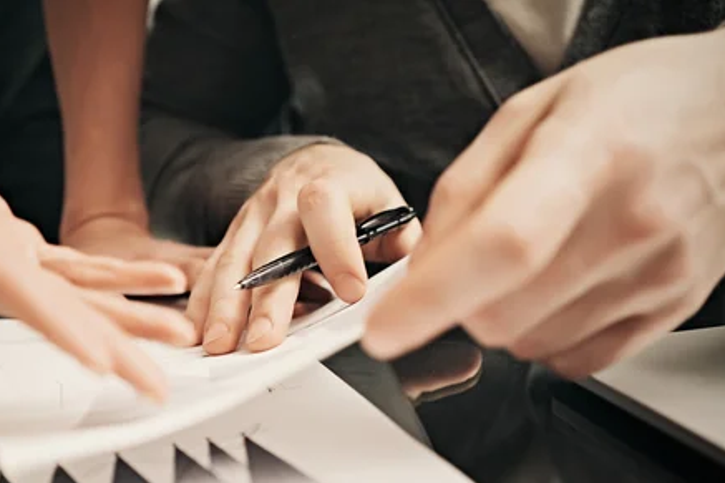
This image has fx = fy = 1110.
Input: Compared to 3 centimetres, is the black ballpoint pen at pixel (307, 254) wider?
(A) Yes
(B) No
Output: (B) No
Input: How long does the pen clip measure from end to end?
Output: 4 centimetres
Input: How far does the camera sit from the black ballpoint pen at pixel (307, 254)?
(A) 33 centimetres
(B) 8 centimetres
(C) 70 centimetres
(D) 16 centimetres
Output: (C) 70 centimetres
